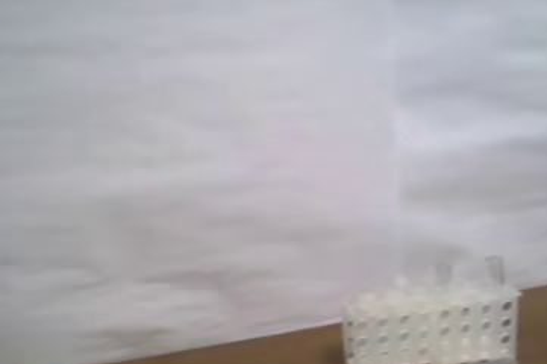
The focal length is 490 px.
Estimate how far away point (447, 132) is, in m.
0.641
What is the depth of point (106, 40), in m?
0.544
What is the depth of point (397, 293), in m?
0.534
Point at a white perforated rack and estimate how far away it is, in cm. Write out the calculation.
Position in the image: (426, 332)
Edges: (345, 336), (517, 311)
Size in the image = √((517 - 345)² + (336 - 311)²) = 174 px
Real size ≈ 18.4 cm
Distance from the camera = focal length · real size / size in the image = 490 · 18.4 / 174 = 51.8 cm
